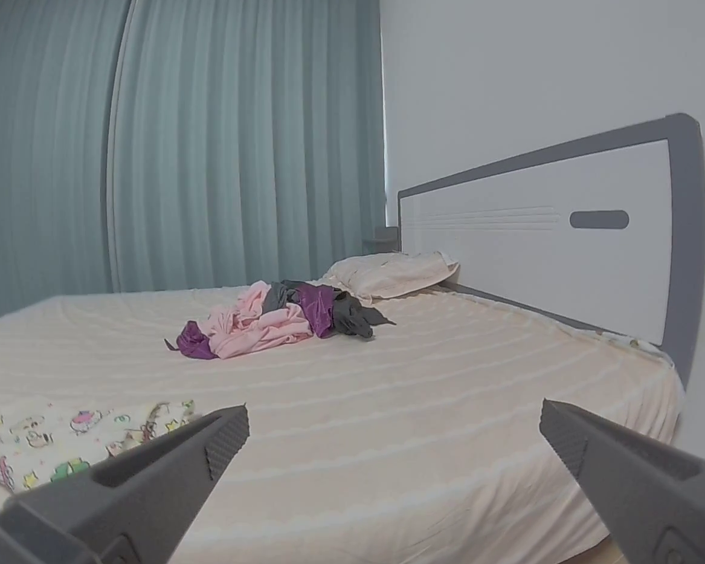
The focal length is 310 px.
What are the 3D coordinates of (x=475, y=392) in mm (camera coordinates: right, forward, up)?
(194, 466, -179)

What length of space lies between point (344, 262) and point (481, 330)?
3.138 ft

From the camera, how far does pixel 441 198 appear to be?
1.26 meters

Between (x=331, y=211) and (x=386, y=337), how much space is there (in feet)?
4.54

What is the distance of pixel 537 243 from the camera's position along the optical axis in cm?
73.3

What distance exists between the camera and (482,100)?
902 millimetres

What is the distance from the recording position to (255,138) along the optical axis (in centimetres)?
176.8

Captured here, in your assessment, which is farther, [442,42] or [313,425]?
[442,42]

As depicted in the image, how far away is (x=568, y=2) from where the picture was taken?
0.48 meters

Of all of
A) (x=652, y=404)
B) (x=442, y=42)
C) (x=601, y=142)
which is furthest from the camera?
(x=442, y=42)

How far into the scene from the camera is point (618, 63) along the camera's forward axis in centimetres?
41.4

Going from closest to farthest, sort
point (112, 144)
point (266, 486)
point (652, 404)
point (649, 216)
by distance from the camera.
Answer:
point (266, 486) < point (652, 404) < point (649, 216) < point (112, 144)

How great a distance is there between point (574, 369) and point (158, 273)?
2.06 m

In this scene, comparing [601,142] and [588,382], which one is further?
[601,142]

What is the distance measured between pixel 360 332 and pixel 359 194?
1.45 metres

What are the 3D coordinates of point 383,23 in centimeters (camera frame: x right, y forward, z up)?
(18.0, 180.0, 183.7)

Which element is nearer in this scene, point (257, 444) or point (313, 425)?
point (257, 444)

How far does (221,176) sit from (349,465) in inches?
72.28

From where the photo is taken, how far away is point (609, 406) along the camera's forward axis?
0.35 meters

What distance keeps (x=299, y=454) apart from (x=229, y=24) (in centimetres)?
235.2

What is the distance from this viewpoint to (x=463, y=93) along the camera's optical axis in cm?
101.6

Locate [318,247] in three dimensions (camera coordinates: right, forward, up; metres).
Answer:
(-0.218, 2.001, 0.218)

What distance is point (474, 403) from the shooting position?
43.6 centimetres
